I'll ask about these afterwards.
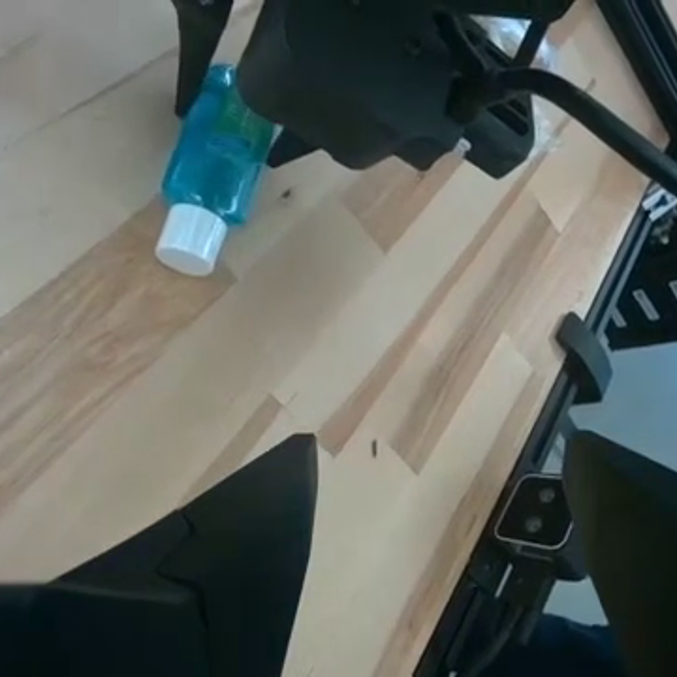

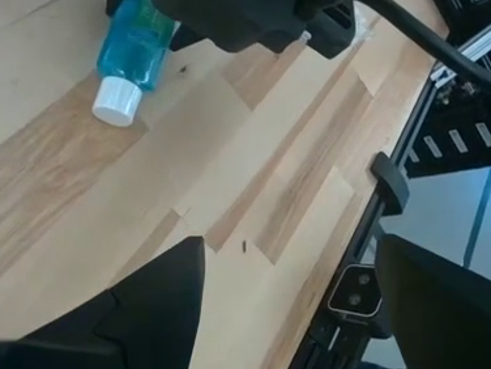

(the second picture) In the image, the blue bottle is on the left.
